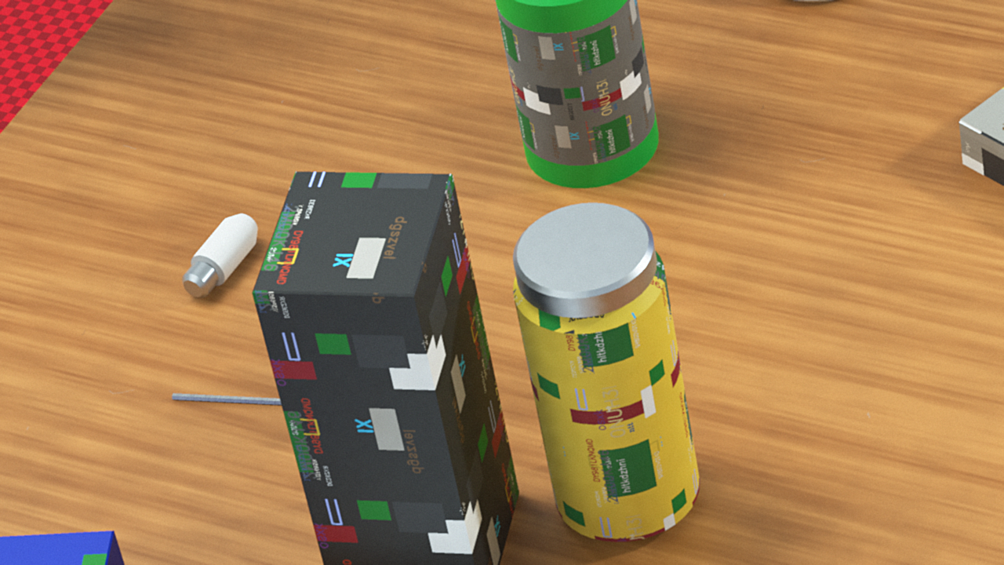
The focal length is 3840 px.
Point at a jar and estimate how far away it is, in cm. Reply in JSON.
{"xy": [605, 372], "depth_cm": 163.8}
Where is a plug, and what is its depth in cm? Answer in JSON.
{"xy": [220, 255], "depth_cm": 187.7}
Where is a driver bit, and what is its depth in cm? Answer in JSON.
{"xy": [226, 399], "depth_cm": 182.1}
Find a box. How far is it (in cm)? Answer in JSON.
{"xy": [387, 371], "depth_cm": 160.0}
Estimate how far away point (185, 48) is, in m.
2.035
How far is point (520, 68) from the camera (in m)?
1.864
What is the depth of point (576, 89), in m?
1.858
